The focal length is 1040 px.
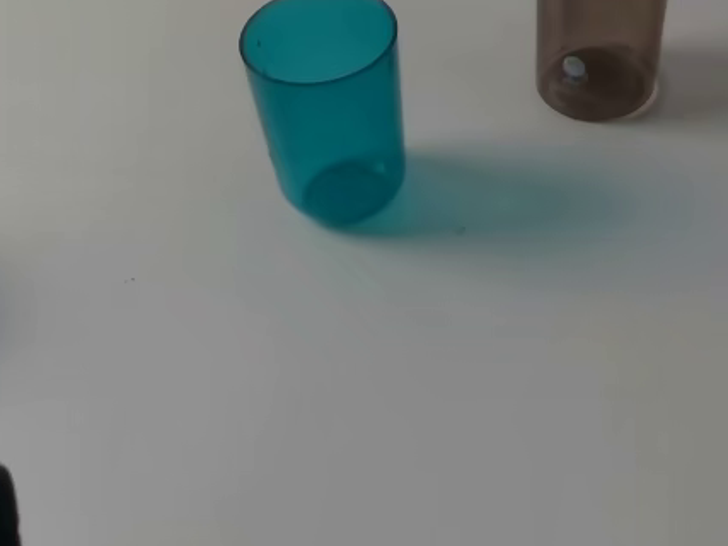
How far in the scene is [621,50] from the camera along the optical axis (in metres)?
0.499

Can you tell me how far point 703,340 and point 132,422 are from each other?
246 mm

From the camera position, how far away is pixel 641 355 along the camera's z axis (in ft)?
1.455

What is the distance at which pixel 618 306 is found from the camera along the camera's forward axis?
1.512 ft

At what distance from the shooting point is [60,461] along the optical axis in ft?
1.445

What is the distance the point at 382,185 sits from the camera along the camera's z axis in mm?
491

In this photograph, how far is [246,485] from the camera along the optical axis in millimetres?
422

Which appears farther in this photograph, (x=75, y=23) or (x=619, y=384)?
(x=75, y=23)

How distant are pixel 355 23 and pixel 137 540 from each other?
0.239m

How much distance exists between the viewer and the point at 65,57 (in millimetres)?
603

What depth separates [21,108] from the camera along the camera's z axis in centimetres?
58.1

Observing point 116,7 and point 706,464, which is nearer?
point 706,464

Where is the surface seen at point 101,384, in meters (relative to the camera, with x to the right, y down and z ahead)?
(-0.115, 0.049, 0.463)

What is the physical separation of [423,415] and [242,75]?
24.2 centimetres

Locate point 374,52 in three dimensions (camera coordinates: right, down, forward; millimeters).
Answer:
(5, -101, 471)

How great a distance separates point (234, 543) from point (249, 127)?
23.4 centimetres

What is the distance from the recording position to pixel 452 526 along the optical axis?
1.317 ft

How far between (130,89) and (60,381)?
0.618 ft

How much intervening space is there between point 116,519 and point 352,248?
16.2 centimetres

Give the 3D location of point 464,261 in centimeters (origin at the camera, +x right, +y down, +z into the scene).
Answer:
(4.7, -0.5, 48.5)
